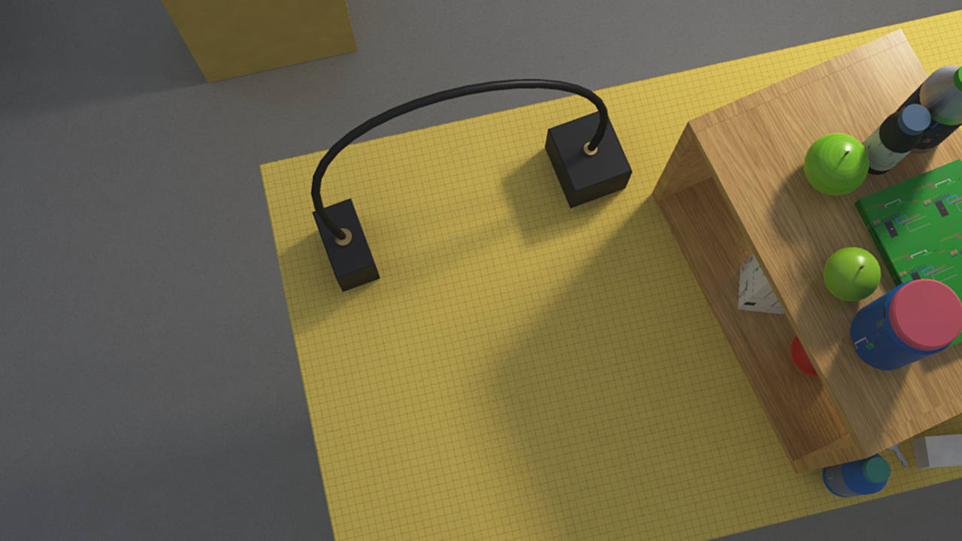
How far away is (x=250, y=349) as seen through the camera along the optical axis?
7.290ft

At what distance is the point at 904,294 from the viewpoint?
3.675 feet

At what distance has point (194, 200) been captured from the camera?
7.531ft

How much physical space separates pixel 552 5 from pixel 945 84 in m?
1.326

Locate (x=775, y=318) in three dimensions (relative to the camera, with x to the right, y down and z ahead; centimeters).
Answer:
(39.8, 6.6, 151.2)

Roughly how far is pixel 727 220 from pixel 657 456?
34.0 centimetres

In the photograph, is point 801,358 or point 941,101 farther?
point 801,358

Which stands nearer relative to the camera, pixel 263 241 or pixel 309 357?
pixel 309 357

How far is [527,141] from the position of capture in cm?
158.8

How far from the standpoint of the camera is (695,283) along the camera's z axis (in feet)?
5.053

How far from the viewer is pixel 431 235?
5.099ft

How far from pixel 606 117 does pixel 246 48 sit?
1056 millimetres

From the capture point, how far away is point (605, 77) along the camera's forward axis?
7.762 feet

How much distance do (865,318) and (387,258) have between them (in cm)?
64.9

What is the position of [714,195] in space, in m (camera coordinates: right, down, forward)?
(0.325, -0.104, 1.553)

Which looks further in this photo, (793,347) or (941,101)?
(793,347)

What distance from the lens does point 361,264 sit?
1460mm
